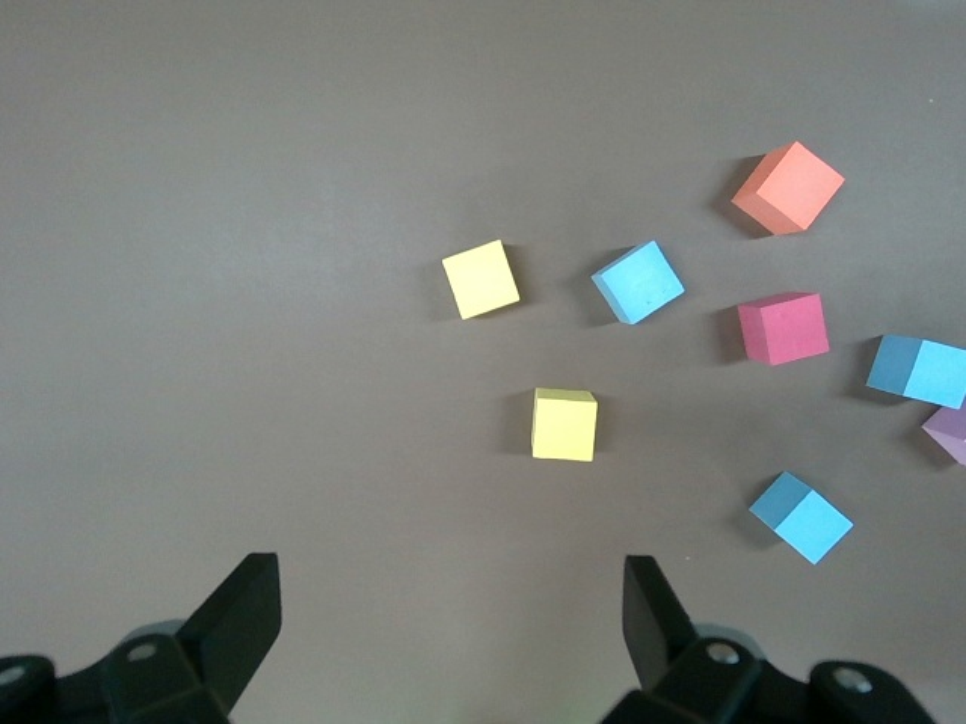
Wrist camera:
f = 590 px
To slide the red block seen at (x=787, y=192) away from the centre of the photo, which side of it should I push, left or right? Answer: left
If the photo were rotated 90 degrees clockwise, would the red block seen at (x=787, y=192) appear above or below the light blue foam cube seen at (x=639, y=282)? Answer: below
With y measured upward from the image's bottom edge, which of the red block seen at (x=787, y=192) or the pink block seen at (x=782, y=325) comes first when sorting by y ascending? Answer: the pink block
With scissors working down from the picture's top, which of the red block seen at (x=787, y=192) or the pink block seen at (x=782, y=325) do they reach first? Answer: the red block
